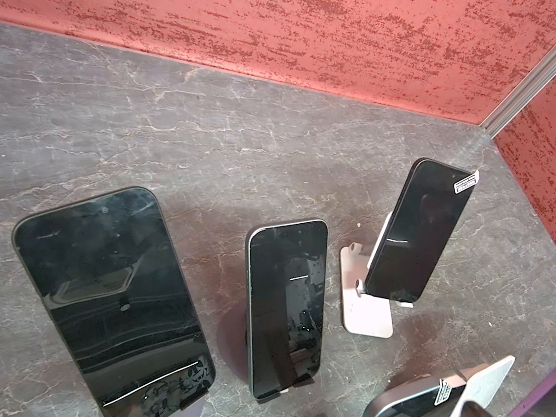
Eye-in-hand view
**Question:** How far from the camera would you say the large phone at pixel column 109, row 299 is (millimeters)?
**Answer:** Estimated at 185 millimeters.

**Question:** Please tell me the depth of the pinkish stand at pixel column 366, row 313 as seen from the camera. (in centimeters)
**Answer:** 38.6 centimeters or so.

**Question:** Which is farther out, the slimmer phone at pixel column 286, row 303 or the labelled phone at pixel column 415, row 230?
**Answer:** The labelled phone, I'd say.

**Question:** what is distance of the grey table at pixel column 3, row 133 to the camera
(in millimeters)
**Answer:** It's roughly 345 millimeters from the lens.

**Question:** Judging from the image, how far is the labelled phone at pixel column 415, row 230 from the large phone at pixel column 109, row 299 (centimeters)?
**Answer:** 27.2 centimeters or so.

